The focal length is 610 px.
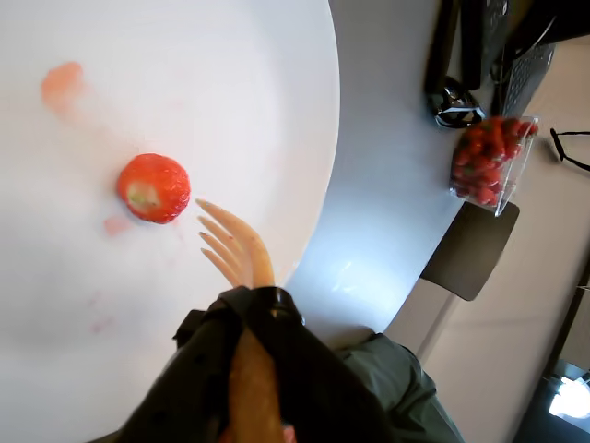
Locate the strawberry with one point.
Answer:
(153,188)

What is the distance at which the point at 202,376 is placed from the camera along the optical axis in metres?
0.100

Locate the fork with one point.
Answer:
[232,245]

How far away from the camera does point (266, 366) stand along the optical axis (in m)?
0.113
